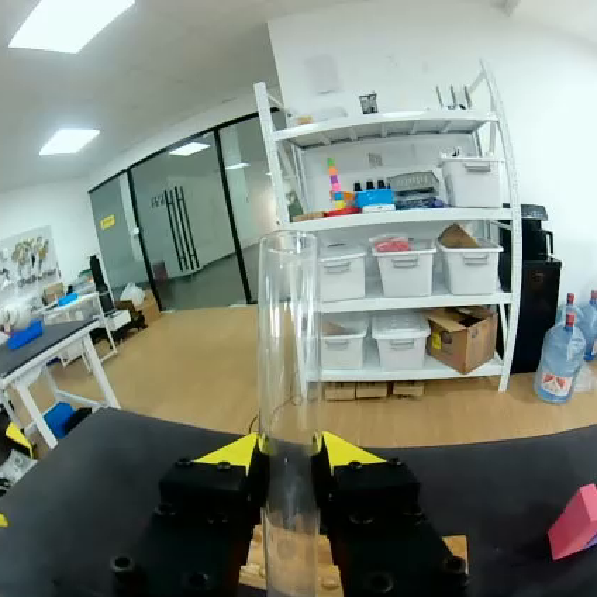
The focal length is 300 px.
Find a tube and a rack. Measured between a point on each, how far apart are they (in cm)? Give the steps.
Tube: at (287, 252), depth ≈ 9.5 cm
Rack: at (282, 148), depth ≈ 136.6 cm
Difference in the image plane ≈ 91.9 cm
Depth difference = 136.6 - 9.5 = 127.1 cm
Straight-line distance = sqrt(difference in the image plane^2 + depth difference^2) = sqrt(91.9^2 + 127.1^2) = 156.8 cm
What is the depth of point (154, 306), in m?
3.792
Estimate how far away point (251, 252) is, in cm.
344.7
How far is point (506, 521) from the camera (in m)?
0.206
